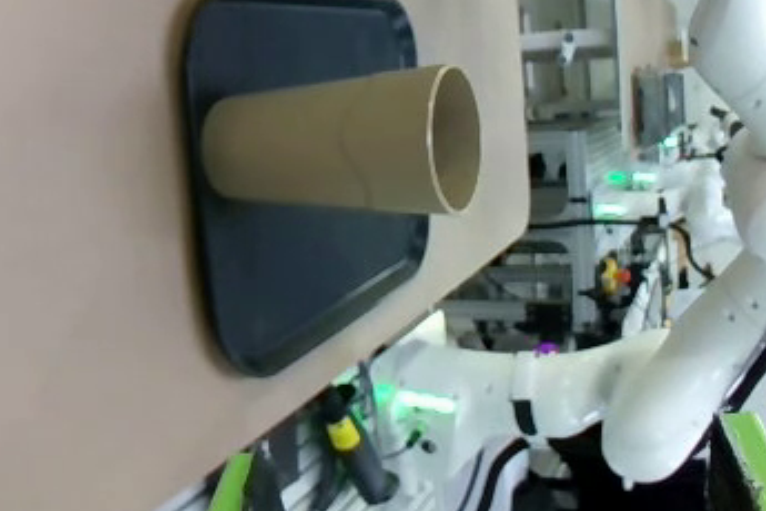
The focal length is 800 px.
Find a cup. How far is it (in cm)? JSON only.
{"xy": [387, 141], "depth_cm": 42.2}
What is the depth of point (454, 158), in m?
0.492
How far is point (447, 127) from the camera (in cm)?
49.3
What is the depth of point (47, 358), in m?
0.365
